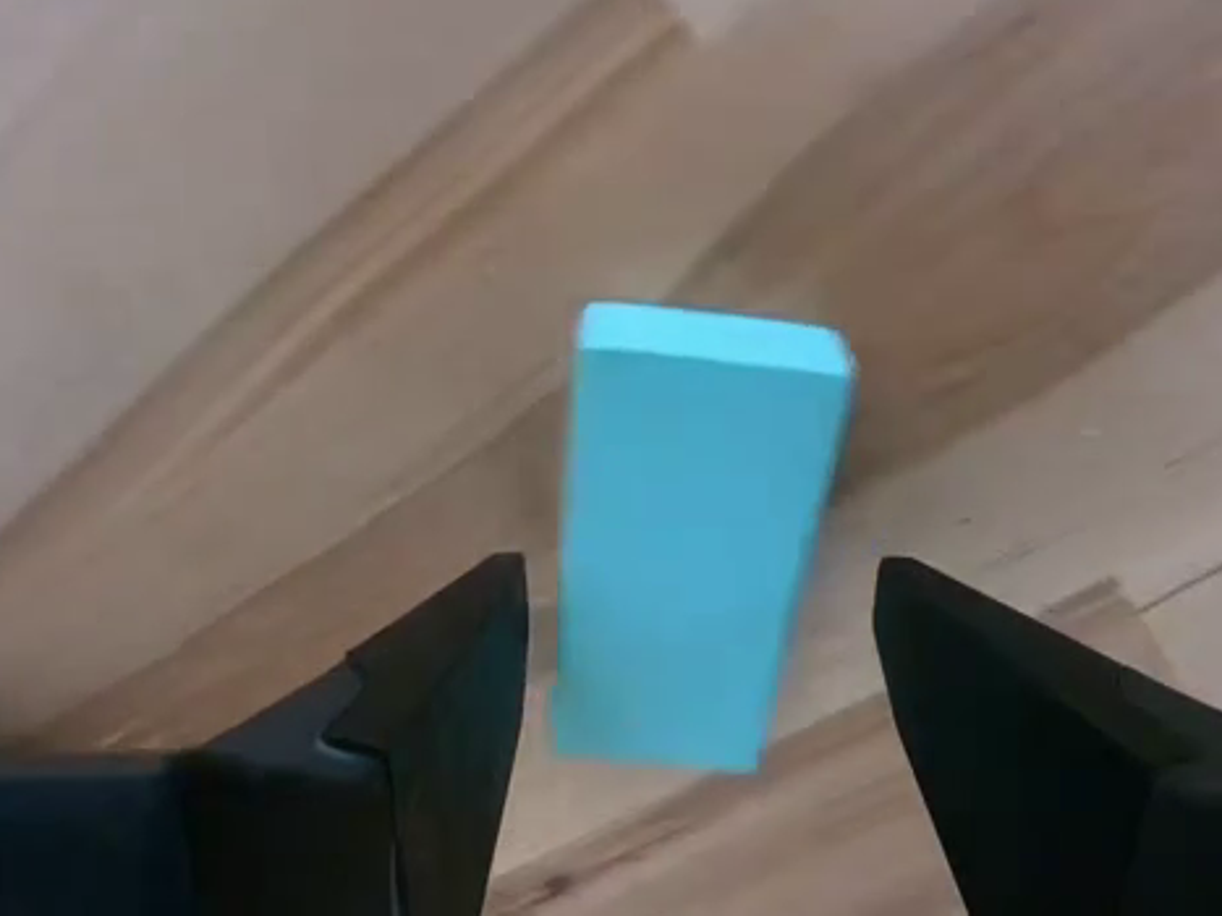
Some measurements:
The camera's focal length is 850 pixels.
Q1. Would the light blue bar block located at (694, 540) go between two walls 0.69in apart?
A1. no

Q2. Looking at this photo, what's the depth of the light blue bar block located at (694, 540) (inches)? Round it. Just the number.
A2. 4

